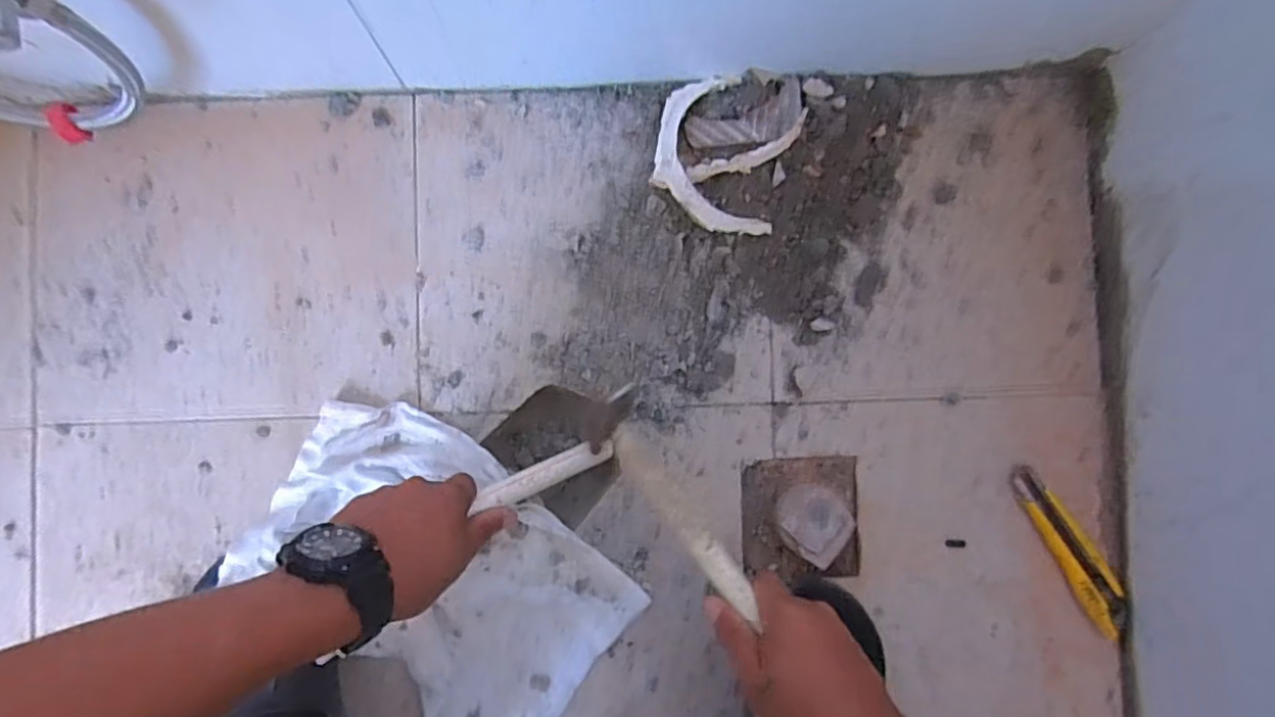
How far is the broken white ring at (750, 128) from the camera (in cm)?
54.0
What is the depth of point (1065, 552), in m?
0.544
